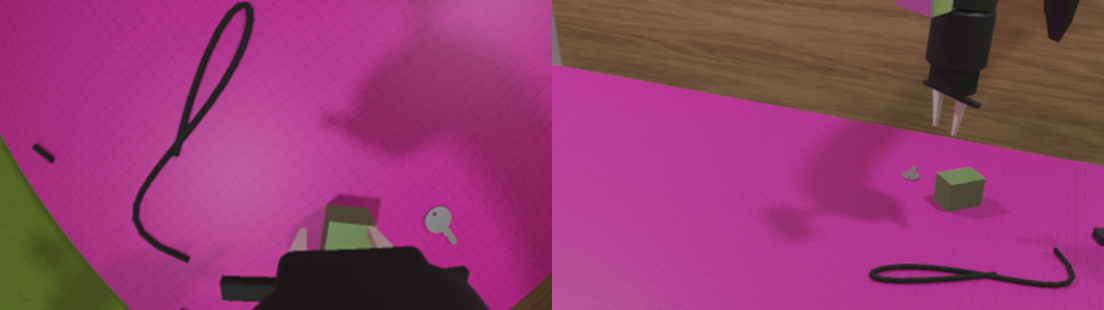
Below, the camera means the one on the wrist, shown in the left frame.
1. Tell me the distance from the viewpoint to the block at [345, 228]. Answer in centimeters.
~24.1 cm
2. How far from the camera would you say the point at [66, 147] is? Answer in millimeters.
~295 mm
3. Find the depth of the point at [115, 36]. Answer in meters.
~0.271 m
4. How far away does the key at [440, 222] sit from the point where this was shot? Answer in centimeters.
~27.2 cm
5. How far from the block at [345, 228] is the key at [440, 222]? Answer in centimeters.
~9.9 cm
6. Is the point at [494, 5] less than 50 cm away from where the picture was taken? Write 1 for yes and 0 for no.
1
